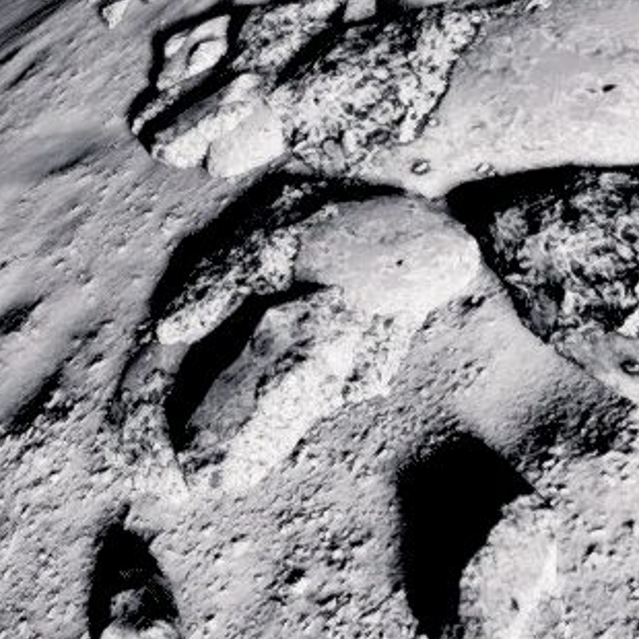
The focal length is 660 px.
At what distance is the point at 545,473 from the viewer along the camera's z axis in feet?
10.7

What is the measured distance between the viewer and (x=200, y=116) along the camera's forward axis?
202 inches

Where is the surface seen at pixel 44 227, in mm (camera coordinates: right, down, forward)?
(-2555, -845, 5804)

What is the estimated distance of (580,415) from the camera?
332 cm

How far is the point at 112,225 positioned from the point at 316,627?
344 cm

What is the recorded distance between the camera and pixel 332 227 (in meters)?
4.09

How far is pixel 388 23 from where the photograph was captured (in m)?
4.74

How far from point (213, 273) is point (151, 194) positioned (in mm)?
1512

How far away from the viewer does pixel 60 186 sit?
6105mm

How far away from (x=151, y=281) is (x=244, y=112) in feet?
4.99

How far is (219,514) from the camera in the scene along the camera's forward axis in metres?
3.69

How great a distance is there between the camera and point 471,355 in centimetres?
362

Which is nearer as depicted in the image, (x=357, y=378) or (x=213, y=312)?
(x=357, y=378)

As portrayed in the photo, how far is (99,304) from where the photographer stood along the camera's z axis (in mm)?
4844

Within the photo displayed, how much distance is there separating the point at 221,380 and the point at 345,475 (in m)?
0.82

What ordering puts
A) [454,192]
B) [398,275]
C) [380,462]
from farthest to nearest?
[454,192], [398,275], [380,462]

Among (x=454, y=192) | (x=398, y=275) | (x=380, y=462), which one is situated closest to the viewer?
(x=380, y=462)

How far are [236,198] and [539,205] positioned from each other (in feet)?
7.25

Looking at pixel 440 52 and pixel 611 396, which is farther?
pixel 440 52

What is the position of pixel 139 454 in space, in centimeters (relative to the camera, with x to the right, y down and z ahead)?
(-106, 75, 393)

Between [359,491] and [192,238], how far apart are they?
225 cm

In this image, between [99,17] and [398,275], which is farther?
[99,17]

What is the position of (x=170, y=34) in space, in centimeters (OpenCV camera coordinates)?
(-173, -333, 708)
